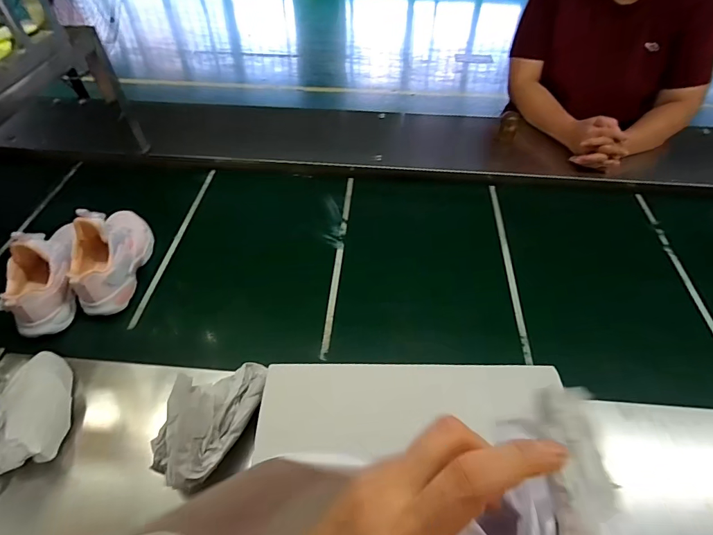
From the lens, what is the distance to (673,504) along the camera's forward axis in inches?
18.85

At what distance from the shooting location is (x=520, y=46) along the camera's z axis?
1.02 metres

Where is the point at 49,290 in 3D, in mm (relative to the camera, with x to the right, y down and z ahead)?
(-459, 35, 597)

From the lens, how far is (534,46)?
39.38 inches

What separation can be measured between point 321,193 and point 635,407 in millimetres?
650

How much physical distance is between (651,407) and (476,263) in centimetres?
32.6

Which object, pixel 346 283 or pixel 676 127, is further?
pixel 676 127

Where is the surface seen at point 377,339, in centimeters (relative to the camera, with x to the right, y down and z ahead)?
(3.3, 11.4, 62.8)

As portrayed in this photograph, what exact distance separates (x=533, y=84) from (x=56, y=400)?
1.08 metres

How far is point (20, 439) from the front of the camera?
45.4 centimetres

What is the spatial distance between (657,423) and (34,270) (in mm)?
946

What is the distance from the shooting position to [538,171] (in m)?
0.95

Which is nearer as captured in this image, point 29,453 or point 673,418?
point 29,453

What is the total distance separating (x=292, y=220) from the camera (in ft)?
2.62

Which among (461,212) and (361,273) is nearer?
(361,273)

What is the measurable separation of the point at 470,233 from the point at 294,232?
342 mm

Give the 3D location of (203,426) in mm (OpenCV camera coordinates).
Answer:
(-176, 183, 460)

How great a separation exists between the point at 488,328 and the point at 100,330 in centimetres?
62.2

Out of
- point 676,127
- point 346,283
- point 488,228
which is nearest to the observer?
point 346,283

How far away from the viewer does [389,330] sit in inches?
24.98

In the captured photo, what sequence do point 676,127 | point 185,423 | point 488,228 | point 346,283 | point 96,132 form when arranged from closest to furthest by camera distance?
point 185,423
point 346,283
point 488,228
point 676,127
point 96,132

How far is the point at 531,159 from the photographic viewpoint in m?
0.96

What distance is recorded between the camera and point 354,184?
877 mm
